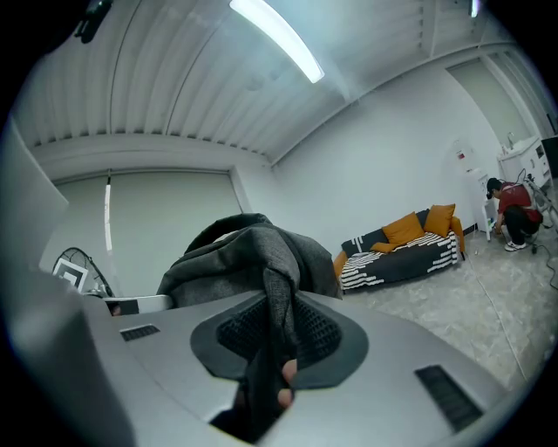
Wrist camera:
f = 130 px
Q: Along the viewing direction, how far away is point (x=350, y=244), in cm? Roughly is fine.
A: Roughly 238 cm.
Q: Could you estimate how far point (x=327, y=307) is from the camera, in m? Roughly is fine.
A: Roughly 0.08 m.
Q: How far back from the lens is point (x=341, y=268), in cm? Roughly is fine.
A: Roughly 201 cm.
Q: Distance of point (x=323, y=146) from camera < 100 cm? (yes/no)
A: No.
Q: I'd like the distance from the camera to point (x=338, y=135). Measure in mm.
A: Roughly 2170 mm.
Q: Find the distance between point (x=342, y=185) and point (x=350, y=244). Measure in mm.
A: Roughly 1139 mm.
